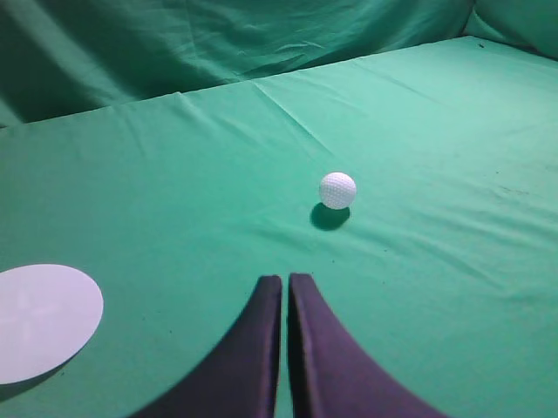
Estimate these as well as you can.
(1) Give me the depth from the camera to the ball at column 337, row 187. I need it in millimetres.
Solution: approx. 448 millimetres
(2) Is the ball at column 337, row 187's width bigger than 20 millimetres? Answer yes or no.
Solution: yes
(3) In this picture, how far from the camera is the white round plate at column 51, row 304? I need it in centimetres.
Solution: approx. 36.5 centimetres
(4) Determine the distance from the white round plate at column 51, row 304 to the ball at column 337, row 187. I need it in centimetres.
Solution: approx. 28.5 centimetres
